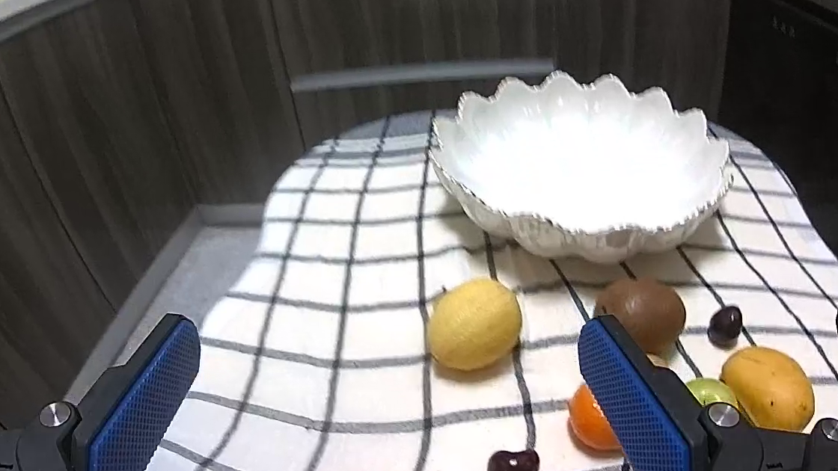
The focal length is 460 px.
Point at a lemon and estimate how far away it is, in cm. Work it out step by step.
Location: (473, 324)
Opposite edges: (426, 340), (521, 313)
Size in the image = sqrt((521 - 426)^2 + (340 - 313)^2) = 99 px
Physical size ≈ 6.1 cm
Distance from the camera = focal length * physical size / size in the image = 460 * 6.1 / 99 = 28.3 cm
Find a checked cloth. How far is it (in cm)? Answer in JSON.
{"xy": [319, 389], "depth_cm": 28.6}
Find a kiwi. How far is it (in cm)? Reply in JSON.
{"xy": [640, 312], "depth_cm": 24.8}
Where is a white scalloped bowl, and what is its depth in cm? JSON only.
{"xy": [582, 166], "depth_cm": 46.0}
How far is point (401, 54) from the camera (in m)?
0.954
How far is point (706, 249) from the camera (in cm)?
33.3
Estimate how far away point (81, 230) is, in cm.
82.2
